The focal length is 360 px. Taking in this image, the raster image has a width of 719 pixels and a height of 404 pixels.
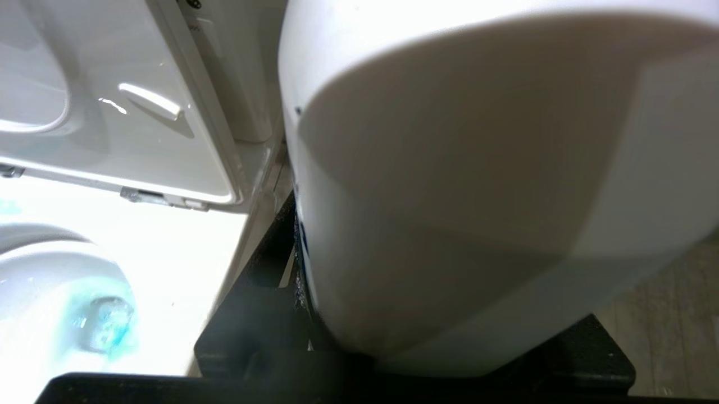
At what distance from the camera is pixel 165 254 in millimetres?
421

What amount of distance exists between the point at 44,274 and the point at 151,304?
0.644 ft

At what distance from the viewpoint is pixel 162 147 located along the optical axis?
328 mm

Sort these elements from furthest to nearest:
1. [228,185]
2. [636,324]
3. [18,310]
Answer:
[636,324], [18,310], [228,185]

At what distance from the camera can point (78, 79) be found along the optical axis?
0.263 meters

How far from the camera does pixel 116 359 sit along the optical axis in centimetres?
49.9

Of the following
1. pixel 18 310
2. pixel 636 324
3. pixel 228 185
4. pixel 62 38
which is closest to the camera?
pixel 62 38

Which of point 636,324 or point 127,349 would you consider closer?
point 127,349

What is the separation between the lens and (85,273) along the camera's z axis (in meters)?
0.494

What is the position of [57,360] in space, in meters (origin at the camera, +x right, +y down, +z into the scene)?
(-0.426, 0.221, 0.505)

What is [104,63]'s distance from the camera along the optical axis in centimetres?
24.8

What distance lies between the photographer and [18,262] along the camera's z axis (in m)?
0.448

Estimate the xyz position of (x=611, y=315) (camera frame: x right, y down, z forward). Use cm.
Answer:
(60.7, 27.1, 86.6)

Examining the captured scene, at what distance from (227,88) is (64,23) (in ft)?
0.403

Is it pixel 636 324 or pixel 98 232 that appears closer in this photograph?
pixel 98 232

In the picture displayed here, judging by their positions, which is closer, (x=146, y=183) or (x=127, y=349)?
(x=146, y=183)

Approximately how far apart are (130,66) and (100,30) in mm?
27

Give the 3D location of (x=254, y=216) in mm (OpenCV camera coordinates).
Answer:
(-132, 16, 448)

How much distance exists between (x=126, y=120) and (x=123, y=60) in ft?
0.226

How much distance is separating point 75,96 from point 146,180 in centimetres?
12.2

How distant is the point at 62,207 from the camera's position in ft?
1.380

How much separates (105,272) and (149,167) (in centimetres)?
22.2

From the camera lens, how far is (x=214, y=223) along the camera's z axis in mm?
433
